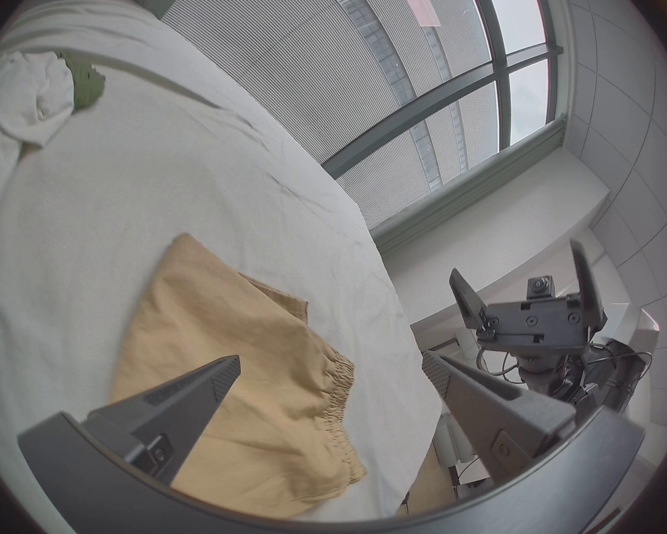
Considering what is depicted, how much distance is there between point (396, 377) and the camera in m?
0.486

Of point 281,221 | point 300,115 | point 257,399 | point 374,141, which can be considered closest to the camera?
point 257,399

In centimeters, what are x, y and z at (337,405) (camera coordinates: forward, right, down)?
(20.9, 0.6, 16.8)

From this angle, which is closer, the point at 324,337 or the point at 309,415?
the point at 309,415

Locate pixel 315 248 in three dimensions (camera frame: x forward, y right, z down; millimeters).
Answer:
(464, -42, -44)

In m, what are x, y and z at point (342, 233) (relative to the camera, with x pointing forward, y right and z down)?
(0.734, 0.036, -0.127)

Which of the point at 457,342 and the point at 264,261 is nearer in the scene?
the point at 264,261

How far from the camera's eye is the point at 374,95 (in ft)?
3.137

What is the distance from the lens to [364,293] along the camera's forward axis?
599 millimetres

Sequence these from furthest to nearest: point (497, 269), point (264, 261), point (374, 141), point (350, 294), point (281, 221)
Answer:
point (497, 269)
point (374, 141)
point (350, 294)
point (281, 221)
point (264, 261)

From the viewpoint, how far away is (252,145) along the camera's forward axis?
0.435m

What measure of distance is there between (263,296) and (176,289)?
3.71 inches

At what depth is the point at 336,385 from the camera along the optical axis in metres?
0.215

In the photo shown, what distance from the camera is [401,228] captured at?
1736mm

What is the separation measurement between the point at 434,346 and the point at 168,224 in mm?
2577

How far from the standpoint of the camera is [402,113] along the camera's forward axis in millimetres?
1034

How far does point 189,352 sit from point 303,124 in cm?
129.3

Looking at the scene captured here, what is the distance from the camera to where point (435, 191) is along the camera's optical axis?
1.536 m

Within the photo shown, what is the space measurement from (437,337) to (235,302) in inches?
98.39

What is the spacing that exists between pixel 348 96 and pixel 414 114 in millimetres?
433

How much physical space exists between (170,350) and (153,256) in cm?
10.5

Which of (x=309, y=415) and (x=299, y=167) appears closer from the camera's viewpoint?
(x=309, y=415)

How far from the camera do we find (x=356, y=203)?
1.521m
